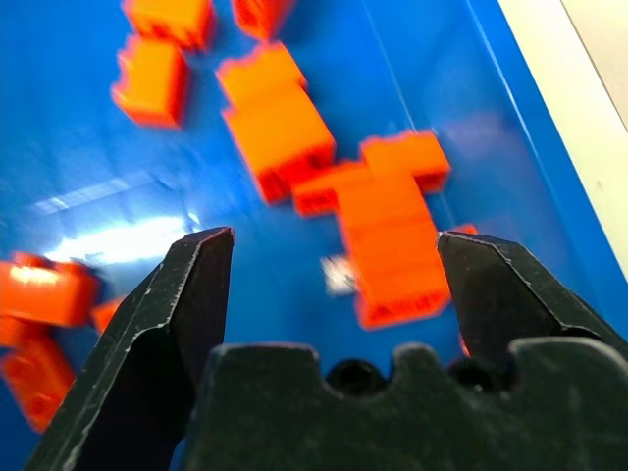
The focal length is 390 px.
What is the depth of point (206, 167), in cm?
15.7
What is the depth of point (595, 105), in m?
0.179
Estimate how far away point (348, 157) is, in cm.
15.9
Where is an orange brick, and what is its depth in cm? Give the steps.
Pixel: (247, 78)
Edges: (221, 84), (294, 63)
Apparent size = sqrt((294 - 221)^2 + (84 - 63)^2) = 76 px
Physical size ≈ 3.0 cm
Depth = focal length * physical size / apparent size = 390 * 3.0 / 76 = 15.4 cm
